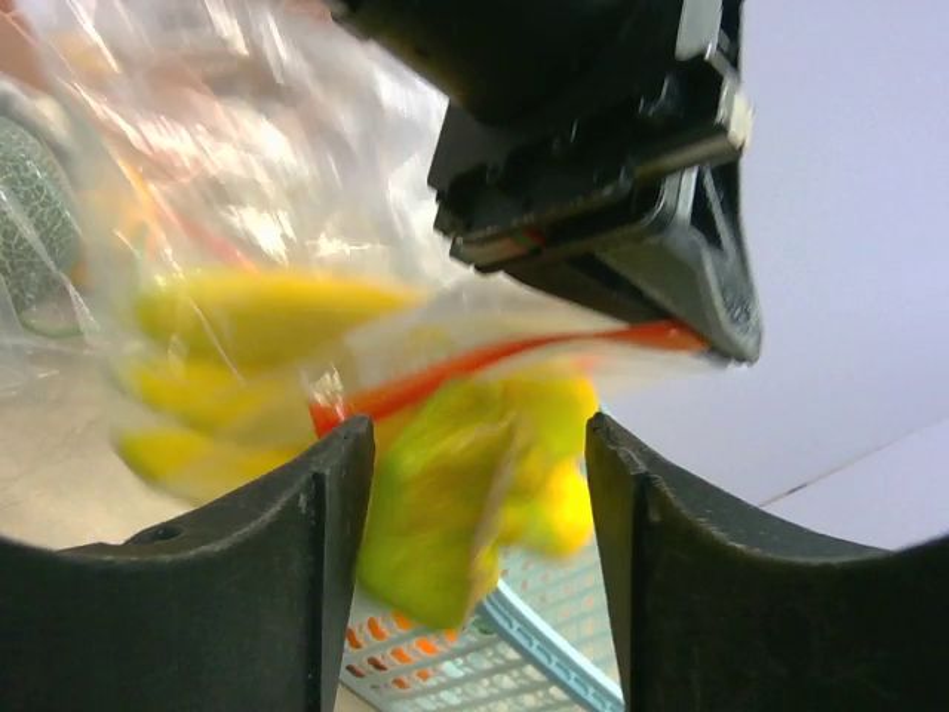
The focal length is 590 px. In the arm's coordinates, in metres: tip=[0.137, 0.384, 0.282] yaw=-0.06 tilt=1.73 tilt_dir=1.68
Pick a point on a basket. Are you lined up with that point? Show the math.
Basket: at (536, 645)
Where the gripper would land if lowered vertically: (450, 447)
Offset right in the image ~ 0.145 m
Offset up in the image ~ 0.031 m (as if seen from straight overhead; perspective puts the point's pixel below the landing spot)
Image right, in the arm's axes = (cos(yaw), sin(yaw)) = (cos(-0.06), sin(-0.06)) = (0.998, -0.060)
Image up, in the arm's axes = (-sin(yaw), cos(yaw)) = (0.060, 0.998)
Move = offset right * image right + offset up * image up = 0.145 * (0.998, -0.060) + 0.031 * (0.060, 0.998) = (0.147, 0.022) m
Target = tip + move = (0.137, 0.384) + (0.147, 0.022) = (0.284, 0.406) m
Distance to move = sqrt(0.147**2 + 0.022**2) = 0.149 m
Lined up (within 0.02 m)? 0.149 >= 0.02, so no
